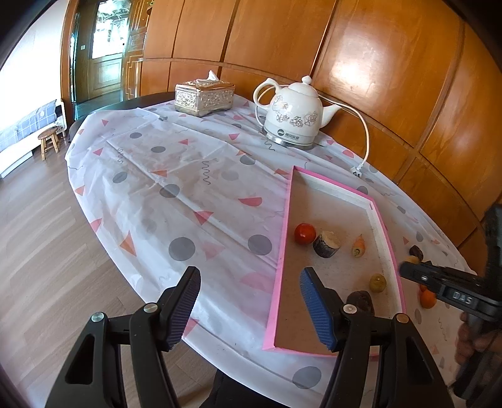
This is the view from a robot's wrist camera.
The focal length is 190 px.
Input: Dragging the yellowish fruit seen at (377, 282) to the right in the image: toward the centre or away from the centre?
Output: away from the centre
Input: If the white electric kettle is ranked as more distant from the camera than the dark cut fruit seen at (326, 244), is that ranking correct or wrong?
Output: correct
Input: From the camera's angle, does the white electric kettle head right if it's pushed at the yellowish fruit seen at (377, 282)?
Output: yes
